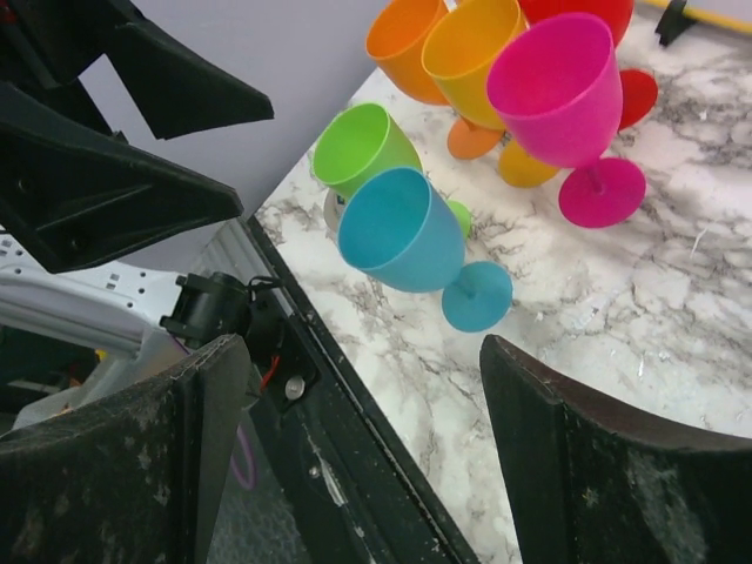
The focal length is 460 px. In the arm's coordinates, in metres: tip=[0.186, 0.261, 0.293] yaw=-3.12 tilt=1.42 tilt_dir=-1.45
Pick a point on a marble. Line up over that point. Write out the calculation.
Marble: pixel (636, 308)
Where the gripper would land: (581, 460)
Offset right in the picture ≈ 0.068 m
Offset up in the picture ≈ 0.110 m
Picture right, in the arm's axes = (cos(yaw), sin(yaw)) = (cos(-3.12), sin(-3.12)) = (-1.000, -0.022)
Picture up, in the arm's axes = (-sin(yaw), cos(yaw)) = (0.022, -1.000)
Move = offset right × picture right + offset up × picture up = 0.068 × (-1.000, -0.022) + 0.110 × (0.022, -1.000) = (-0.066, -0.111) m
Goal = tip + move = (0.186, 0.261) + (-0.066, -0.111) = (0.120, 0.150) m
Length of the move = √((-0.066)² + (-0.111)²) = 0.129 m
Lined up before the move (within 0.02 m)? 0.129 ≥ 0.02, so no
